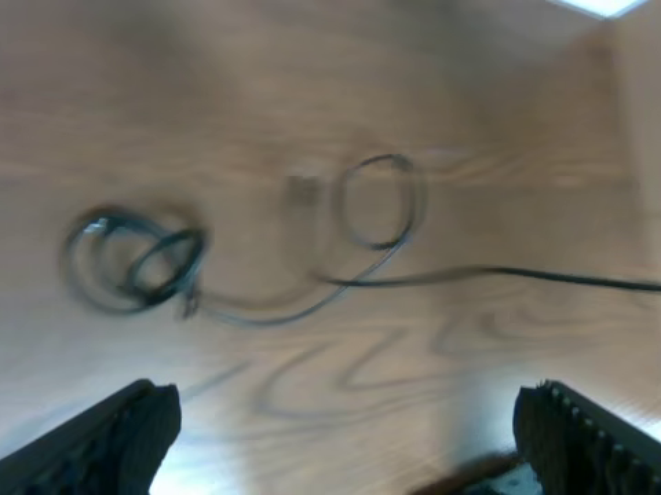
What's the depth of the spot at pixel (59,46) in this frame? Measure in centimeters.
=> 40.5 cm or so.
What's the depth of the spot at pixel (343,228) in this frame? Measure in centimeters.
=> 52.0 cm or so.
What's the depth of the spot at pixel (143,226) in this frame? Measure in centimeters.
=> 42.0 cm or so.
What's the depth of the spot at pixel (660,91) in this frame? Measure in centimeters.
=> 80.2 cm or so.
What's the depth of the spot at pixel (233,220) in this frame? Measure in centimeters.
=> 46.0 cm or so.
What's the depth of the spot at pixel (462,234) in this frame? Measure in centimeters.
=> 60.8 cm or so.
